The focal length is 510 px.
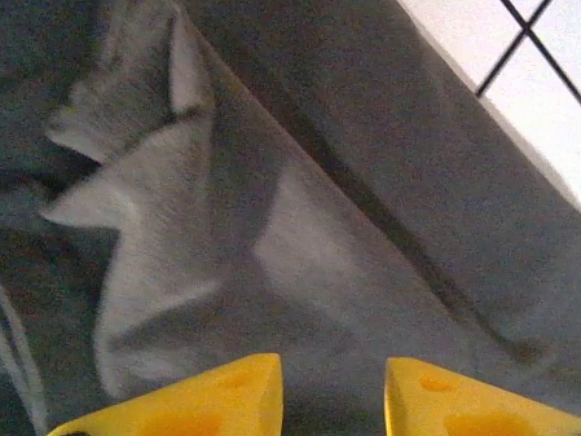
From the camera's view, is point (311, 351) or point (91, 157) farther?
point (311, 351)

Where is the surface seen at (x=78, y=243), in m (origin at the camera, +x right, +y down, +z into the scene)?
(-0.069, 0.008, 0.172)

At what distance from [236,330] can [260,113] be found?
7.7 centimetres

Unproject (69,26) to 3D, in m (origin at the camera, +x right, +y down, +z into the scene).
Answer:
(-0.069, -0.060, 0.162)

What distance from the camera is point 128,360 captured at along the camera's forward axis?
0.560 feet

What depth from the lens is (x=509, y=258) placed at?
0.23 metres

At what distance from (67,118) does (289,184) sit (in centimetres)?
7.4

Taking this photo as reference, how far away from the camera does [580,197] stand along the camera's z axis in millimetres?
247

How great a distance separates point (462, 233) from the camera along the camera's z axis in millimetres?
221

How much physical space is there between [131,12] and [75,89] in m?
0.03

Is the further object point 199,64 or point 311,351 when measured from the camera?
point 311,351

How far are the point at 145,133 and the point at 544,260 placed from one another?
7.46 inches

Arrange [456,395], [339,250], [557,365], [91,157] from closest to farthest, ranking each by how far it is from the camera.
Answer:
[456,395]
[91,157]
[339,250]
[557,365]

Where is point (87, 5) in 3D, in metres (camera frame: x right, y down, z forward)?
(-0.064, -0.067, 0.162)

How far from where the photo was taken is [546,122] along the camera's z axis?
236mm

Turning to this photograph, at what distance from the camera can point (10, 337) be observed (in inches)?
6.52

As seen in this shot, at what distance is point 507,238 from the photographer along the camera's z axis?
0.754 ft

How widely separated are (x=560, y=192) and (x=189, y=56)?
0.19 meters

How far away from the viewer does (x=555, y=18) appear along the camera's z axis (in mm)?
232

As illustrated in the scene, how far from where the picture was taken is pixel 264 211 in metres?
0.18

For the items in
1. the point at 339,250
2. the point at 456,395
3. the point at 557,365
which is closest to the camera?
the point at 456,395

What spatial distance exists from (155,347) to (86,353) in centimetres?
2.3

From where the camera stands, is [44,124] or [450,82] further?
[450,82]
